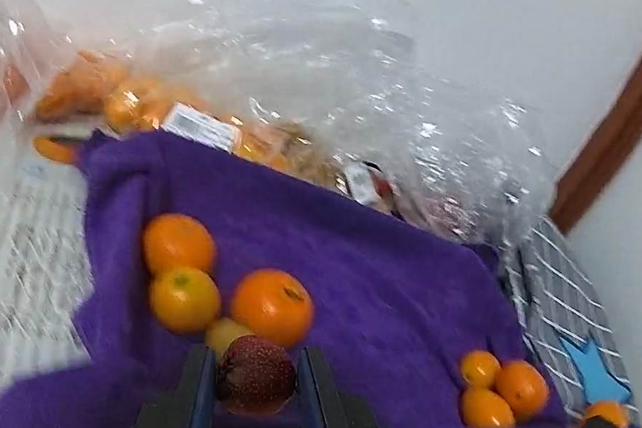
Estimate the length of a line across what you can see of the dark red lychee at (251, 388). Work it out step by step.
Real size ≈ 2.1 cm
Opposite edges: (240, 413), (273, 344)
Size in pixels = sqrt((273 - 240)^2 + (413 - 344)^2) = 76 px
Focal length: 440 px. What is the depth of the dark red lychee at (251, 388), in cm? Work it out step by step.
Distance = focal length * real size / size in pixels = 440 * 2.1 / 76 = 12.2 cm
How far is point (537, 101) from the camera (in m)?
0.526
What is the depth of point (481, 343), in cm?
33.9
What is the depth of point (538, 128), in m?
0.358
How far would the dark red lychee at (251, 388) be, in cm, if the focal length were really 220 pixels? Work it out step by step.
Distance = focal length * real size / size in pixels = 220 * 2.1 / 76 = 6.1 cm
